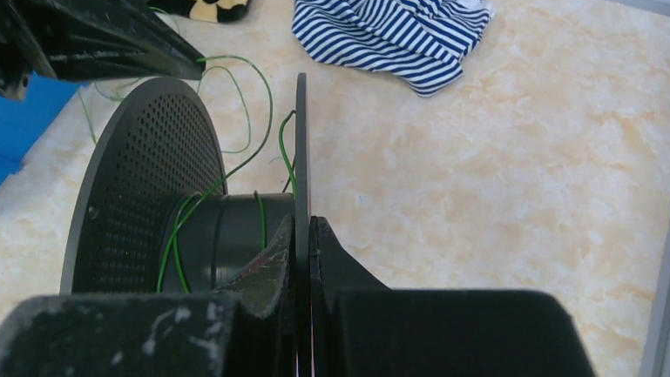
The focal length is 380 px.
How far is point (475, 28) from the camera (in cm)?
42.6
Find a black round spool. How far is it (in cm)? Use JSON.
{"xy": [156, 164], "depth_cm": 15.8}
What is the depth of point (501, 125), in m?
0.43
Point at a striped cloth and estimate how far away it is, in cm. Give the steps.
Pixel: (394, 15)
Edge pixels: (292, 27), (484, 27)
Size in the image = 484 - 292 = 192 px
True size: about 22.2 cm
Depth = focal length * true size / size in the image = 380 * 22.2 / 192 = 43.9 cm
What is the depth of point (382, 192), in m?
0.42
